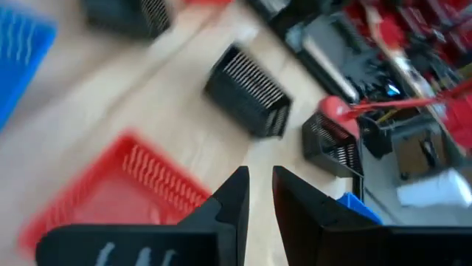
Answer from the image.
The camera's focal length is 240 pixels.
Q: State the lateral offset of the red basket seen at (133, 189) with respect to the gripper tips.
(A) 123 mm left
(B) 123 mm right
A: (A)
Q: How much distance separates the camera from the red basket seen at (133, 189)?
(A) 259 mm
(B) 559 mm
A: (A)
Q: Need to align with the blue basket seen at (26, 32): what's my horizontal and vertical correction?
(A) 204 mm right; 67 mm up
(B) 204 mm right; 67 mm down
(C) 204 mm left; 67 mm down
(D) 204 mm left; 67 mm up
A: (D)
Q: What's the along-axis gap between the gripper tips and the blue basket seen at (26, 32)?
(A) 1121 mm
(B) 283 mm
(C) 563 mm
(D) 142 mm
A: (D)
